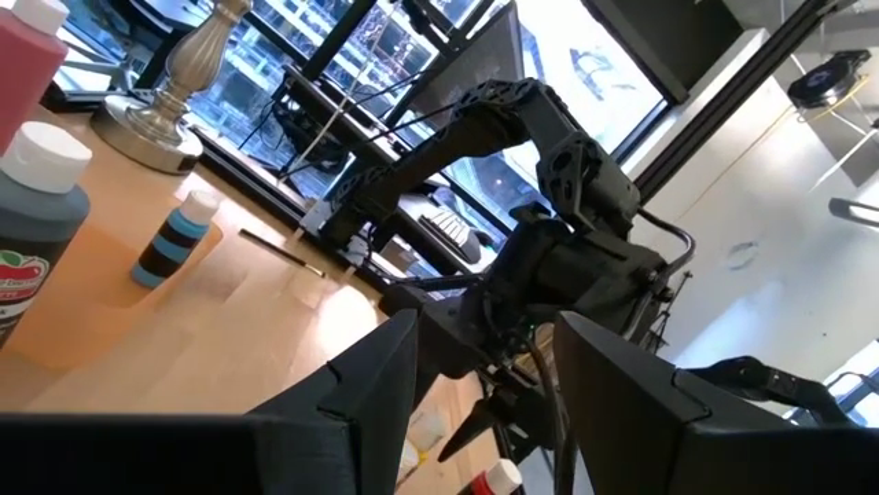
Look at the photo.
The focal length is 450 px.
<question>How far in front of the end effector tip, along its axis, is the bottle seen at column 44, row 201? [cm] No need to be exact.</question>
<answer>11</answer>
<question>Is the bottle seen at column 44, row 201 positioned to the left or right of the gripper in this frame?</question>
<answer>left</answer>
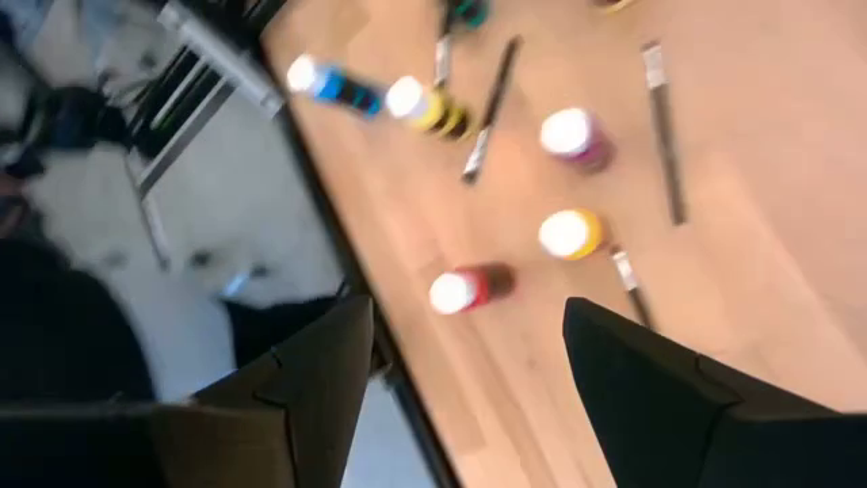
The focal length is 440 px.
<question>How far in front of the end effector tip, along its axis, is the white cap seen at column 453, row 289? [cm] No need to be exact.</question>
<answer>19</answer>
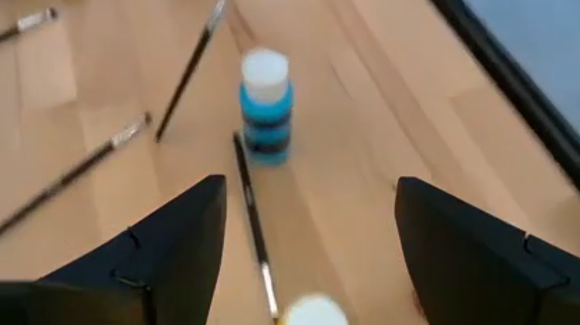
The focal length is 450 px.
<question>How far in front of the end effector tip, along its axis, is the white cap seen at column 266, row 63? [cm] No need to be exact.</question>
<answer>16</answer>
